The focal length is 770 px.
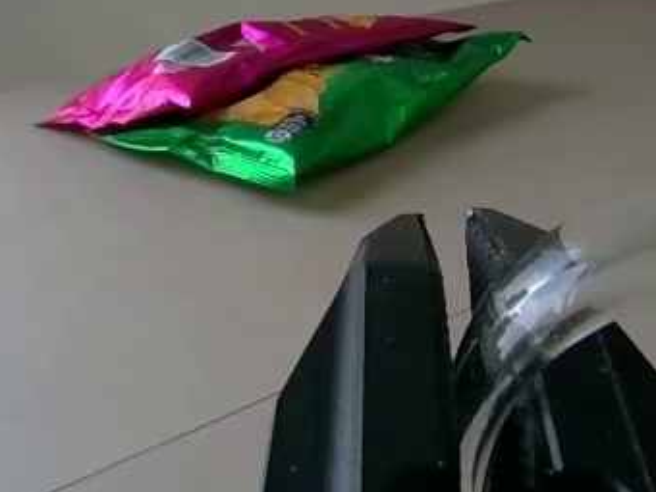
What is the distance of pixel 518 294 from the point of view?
73mm

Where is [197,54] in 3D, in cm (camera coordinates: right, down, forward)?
(-6.3, -9.3, 36.5)

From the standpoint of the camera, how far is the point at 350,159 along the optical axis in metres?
0.323

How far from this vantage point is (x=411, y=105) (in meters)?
0.349

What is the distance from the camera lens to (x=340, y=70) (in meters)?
0.352

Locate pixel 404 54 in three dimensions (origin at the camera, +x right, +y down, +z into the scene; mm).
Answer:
(39, -98, 378)

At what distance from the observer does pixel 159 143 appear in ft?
1.127

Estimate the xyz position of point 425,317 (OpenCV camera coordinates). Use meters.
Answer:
(0.009, 0.006, 0.068)

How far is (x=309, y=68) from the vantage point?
36.6 centimetres

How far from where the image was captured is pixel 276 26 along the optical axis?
0.383m

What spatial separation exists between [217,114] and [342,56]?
0.260ft

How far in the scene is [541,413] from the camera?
6.4 centimetres

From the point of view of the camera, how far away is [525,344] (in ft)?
0.224
